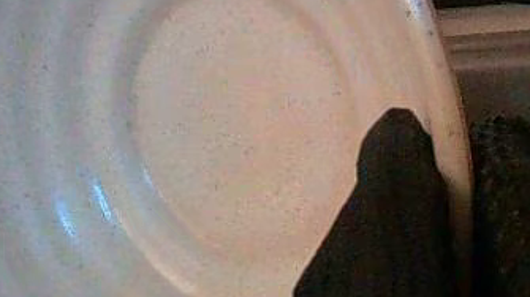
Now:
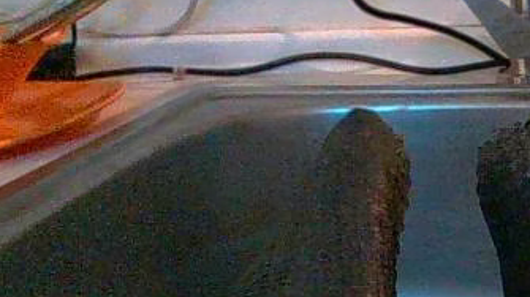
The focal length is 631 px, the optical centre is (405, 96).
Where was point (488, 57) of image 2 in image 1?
hidden
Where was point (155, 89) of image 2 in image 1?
out of view
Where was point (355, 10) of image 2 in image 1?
out of view
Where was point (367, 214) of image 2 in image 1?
on the gripper
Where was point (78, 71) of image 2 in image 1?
out of view
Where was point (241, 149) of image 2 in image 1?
hidden
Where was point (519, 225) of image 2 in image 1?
on the gripper
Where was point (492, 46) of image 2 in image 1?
out of view
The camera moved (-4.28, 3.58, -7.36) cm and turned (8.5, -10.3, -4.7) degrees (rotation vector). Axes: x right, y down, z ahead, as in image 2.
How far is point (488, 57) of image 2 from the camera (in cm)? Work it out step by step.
Same point in image 1: hidden, so can't triangulate
Depth ≈ 51.8 cm
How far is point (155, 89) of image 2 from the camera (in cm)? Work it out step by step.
Same point in image 1: out of view, so can't triangulate
Depth ≈ 50.3 cm
